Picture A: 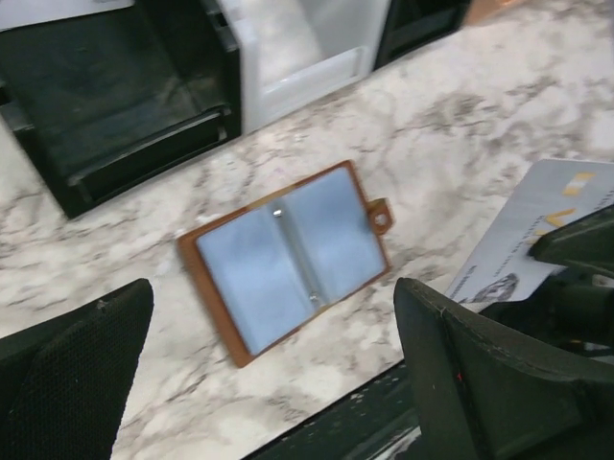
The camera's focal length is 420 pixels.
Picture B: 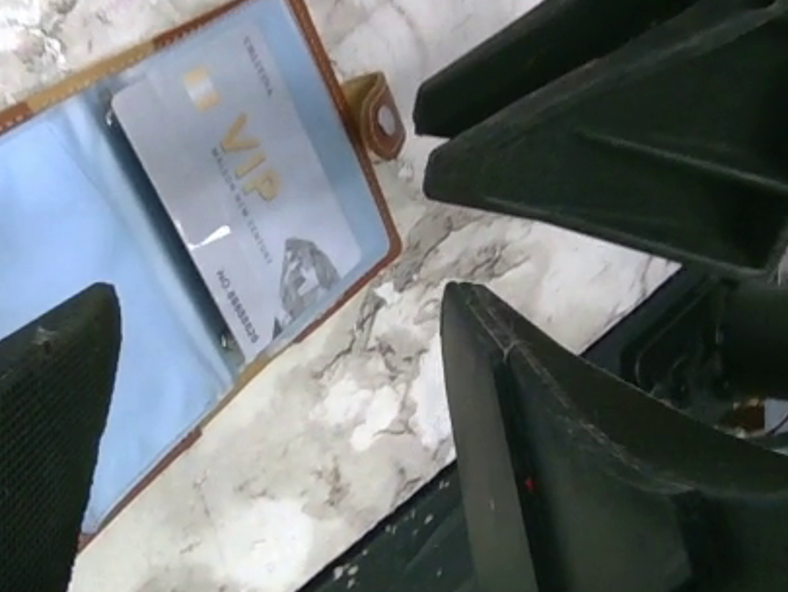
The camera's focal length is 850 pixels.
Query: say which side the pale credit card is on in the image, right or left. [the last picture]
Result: Left.
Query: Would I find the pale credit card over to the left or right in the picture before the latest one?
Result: Right.
